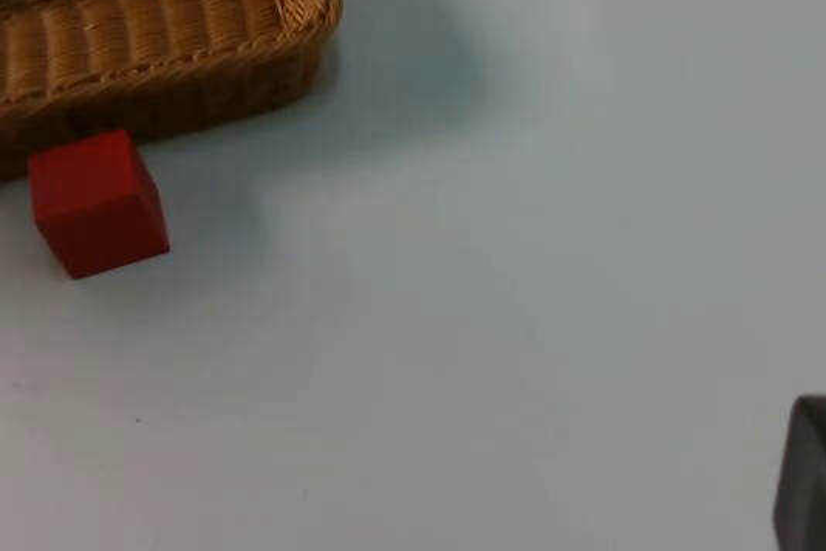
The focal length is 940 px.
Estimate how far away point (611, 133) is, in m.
0.54
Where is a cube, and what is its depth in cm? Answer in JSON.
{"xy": [101, 203], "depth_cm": 45.8}
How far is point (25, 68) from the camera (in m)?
0.60
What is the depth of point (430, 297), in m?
0.47
